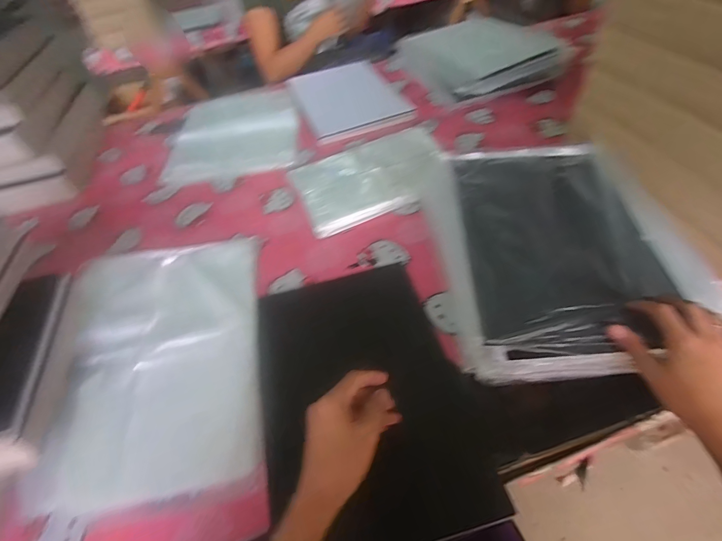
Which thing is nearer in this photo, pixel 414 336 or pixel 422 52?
pixel 414 336

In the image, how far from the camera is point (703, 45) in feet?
1.666

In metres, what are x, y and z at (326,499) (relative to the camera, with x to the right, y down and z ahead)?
(-0.030, 0.203, 0.341)

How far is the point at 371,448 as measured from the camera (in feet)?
1.192

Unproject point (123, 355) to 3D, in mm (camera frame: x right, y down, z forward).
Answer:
(-352, 127, 570)

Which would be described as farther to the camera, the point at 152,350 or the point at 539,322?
the point at 152,350

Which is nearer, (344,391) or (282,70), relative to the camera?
(344,391)

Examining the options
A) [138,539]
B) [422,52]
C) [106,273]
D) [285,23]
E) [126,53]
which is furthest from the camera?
[126,53]

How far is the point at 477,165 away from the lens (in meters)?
0.682

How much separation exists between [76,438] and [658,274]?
0.773m

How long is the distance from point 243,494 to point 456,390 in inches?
13.41

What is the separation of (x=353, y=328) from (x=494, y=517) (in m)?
0.337

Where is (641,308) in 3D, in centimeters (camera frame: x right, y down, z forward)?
(32.5, 4.4, 44.6)

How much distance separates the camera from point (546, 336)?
0.464 metres

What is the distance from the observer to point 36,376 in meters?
0.451

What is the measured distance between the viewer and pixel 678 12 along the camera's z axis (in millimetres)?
514

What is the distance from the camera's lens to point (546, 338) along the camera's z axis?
1.515 ft

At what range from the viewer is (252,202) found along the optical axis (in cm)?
82.9

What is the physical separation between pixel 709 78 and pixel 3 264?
0.902 metres

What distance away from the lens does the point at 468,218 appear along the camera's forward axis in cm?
58.1

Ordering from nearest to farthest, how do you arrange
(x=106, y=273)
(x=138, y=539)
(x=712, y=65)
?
(x=138, y=539), (x=712, y=65), (x=106, y=273)

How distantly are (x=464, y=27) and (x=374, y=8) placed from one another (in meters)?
1.327

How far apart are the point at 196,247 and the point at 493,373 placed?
57.1 cm
